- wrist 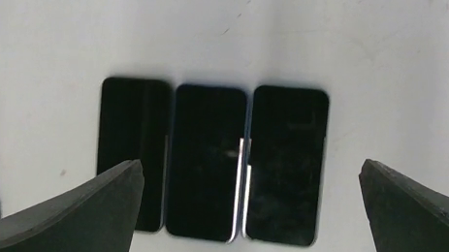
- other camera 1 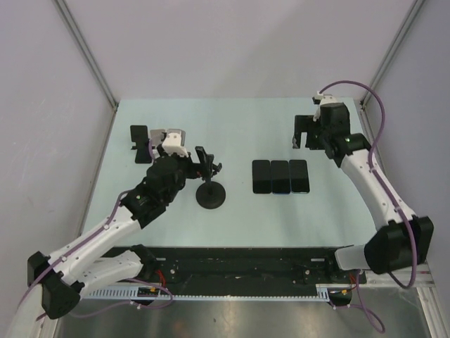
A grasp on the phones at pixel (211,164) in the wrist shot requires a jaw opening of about 2.6 inches.
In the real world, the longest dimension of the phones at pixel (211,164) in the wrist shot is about 5.7 inches.
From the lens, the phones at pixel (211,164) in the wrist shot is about 14.1 inches away.
